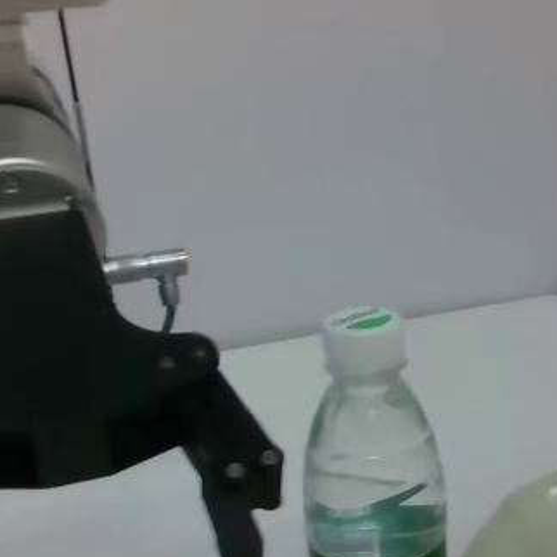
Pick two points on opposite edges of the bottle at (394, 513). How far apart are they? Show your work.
Physical size ≈ 5.7 cm
Opposite edges: (307, 515), (445, 512)
Apparent size = √((445 - 307)² + (515 - 512)²) = 138 px
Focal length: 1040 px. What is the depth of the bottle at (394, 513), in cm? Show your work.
Distance = focal length · physical size / apparent size = 1040 · 5.7 / 138 = 43.0 cm
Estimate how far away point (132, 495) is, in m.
0.66
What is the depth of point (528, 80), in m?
0.85
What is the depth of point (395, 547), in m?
0.42
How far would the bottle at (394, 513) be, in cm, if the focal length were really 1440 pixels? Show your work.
Distance = focal length · physical size / apparent size = 1440 · 5.7 / 138 = 59.5 cm
